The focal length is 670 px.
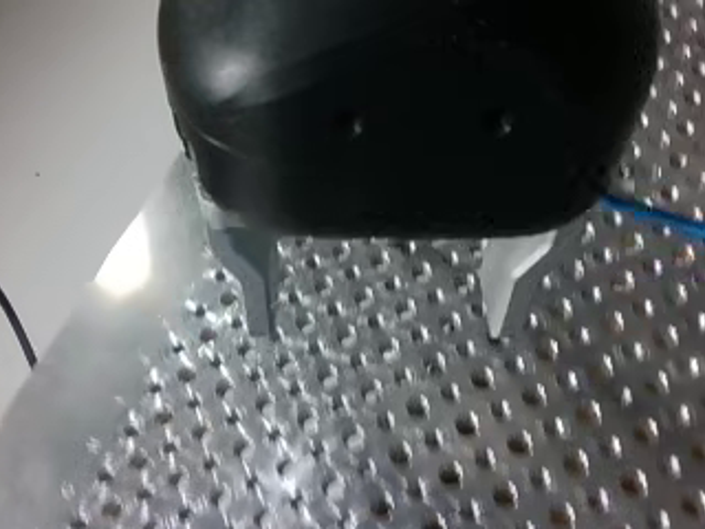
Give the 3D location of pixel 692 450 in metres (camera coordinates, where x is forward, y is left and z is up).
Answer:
(0.243, -0.122, -0.067)

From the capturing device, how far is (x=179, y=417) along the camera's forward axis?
28.3 cm

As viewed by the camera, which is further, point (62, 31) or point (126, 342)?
point (62, 31)

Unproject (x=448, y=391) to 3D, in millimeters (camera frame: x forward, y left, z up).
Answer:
(270, -39, -51)

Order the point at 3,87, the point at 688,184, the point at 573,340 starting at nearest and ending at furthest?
the point at 573,340, the point at 688,184, the point at 3,87

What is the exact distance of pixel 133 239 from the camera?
1.115 ft

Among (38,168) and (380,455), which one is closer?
(380,455)

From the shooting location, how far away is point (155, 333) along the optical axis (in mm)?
307

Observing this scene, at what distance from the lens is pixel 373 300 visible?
0.985ft

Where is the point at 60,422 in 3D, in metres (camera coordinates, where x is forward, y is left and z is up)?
(0.291, 0.129, -0.069)

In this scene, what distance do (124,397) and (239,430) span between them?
0.057 metres

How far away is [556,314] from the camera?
27.9 centimetres

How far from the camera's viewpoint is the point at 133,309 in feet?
1.038

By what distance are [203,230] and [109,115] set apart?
124.4cm

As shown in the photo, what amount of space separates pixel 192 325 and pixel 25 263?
109.6 cm

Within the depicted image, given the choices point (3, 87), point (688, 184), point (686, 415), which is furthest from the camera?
point (3, 87)

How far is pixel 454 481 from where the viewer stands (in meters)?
0.251

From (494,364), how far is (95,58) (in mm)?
1537

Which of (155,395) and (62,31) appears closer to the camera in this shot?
(155,395)

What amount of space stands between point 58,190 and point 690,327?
1.322 m

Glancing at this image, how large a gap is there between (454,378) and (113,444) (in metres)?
0.147

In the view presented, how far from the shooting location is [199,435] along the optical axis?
27.7 cm

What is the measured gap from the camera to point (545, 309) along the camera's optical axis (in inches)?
11.07
